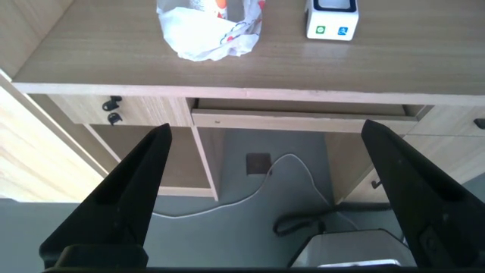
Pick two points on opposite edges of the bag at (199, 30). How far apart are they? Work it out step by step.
True size ≈ 19.5 cm
Opposite edges: (161, 30), (261, 30)
Apparent size = 261 − 161 = 100 px
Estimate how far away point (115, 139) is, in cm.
77.1
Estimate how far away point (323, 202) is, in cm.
108.7
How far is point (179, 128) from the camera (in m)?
1.152
